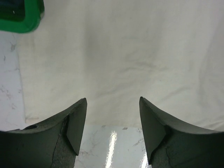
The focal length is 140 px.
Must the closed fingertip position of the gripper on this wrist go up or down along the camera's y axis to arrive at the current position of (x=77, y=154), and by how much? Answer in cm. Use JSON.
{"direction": "down", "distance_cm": 4.0}

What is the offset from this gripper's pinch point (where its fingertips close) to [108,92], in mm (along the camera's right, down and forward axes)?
(-9, -4, 102)

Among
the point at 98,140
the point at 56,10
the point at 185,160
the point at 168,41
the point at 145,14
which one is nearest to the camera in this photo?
the point at 185,160

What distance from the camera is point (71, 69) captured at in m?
0.226

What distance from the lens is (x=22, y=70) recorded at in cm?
21.3

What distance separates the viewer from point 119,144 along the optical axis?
29.9cm

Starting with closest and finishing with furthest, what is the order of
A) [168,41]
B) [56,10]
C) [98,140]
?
[56,10]
[168,41]
[98,140]

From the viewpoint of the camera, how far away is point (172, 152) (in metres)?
0.066

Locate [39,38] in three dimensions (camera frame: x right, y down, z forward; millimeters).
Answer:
(-111, -69, 202)

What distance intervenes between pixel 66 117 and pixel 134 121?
212mm

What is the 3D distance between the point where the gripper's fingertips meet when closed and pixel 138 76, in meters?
0.116

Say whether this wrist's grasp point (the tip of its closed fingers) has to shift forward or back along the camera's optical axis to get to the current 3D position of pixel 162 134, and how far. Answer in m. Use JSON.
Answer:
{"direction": "back", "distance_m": 0.070}

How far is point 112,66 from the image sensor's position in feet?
0.772

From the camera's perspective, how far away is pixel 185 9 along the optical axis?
0.222 m

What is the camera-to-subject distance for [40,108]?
0.240 metres

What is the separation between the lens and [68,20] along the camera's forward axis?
20.0 cm

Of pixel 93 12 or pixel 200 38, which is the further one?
pixel 200 38

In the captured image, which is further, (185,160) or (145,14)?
(145,14)

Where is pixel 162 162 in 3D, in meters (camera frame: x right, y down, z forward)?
(0.029, 0.046, 0.081)

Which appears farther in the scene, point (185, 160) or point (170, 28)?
point (170, 28)

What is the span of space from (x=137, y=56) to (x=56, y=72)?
0.138 meters

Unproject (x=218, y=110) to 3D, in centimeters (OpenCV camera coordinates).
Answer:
(24.0, 5.9, 31.3)

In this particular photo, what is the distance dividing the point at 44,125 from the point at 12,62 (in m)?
0.182

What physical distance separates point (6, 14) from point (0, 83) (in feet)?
0.391

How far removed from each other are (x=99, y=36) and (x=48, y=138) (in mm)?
182

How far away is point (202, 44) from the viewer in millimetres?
249

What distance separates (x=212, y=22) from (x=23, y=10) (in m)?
0.289
